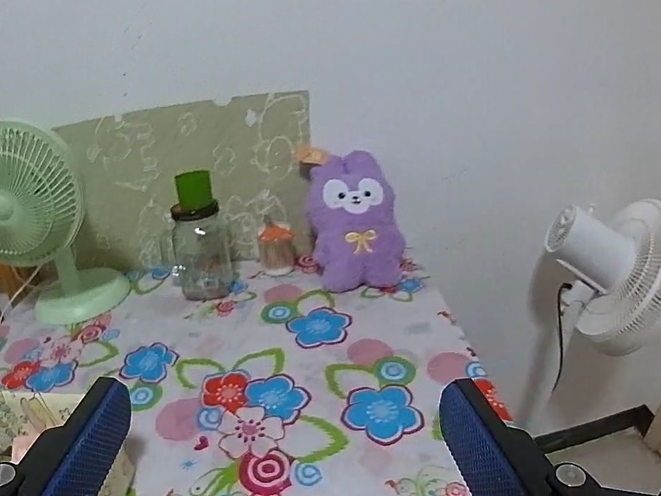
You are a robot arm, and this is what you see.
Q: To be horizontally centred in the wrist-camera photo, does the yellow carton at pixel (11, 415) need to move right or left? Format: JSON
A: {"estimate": "right"}
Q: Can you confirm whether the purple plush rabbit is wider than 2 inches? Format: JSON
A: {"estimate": true}
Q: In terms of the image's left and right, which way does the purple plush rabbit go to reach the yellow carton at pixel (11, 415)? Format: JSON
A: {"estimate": "left"}
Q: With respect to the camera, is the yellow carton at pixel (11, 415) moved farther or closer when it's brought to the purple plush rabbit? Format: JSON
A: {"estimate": "farther"}
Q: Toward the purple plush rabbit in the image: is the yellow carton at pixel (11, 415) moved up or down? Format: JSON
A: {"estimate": "up"}
